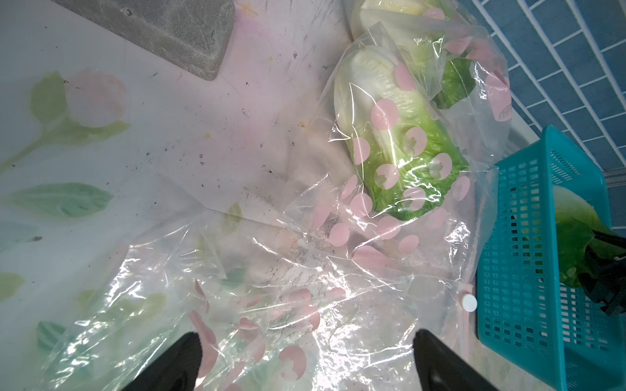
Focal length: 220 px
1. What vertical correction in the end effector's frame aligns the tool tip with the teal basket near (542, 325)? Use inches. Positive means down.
6.2
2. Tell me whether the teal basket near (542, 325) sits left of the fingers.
No.
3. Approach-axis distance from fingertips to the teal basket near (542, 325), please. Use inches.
4.8
